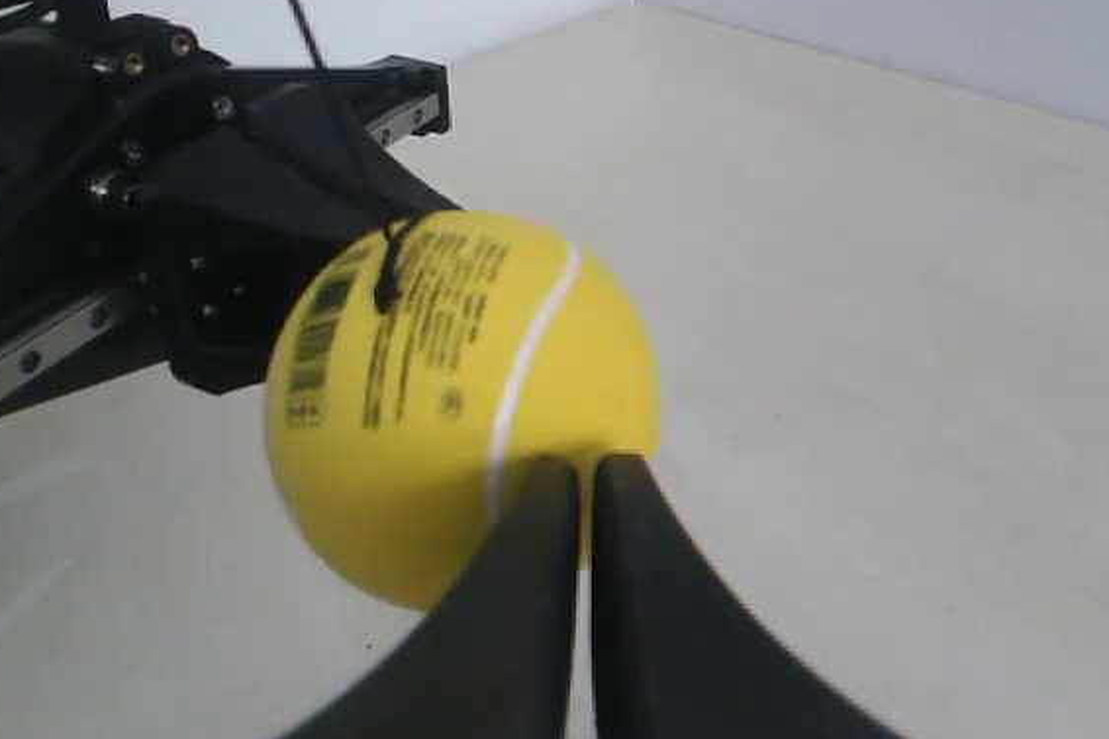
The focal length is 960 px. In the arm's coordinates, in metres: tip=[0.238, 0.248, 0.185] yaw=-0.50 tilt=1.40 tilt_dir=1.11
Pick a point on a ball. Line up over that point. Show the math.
Ball: pixel (451, 391)
Spot straight below the gripper: (590, 525)
Error right in the picture ≈ -0.013 m
Error up in the picture ≈ 0.003 m
Picture right, in the arm's axes = (cos(yaw), sin(yaw)) = (cos(-0.50), sin(-0.50)) = (0.878, -0.479)
Picture up, in the arm's axes = (-sin(yaw), cos(yaw)) = (0.479, 0.878)
Move = error right × picture right + error up × picture up = -0.013 × (0.878, -0.479) + 0.003 × (0.479, 0.878) = (-0.010, 0.009) m
Target = tip + move = (0.238, 0.248) + (-0.010, 0.009) = (0.228, 0.257) m
Length of the move = √((-0.010)² + 0.009²) = 0.013 m
Lined up already (within 0.02 m)? 0.013 < 0.02, so yes
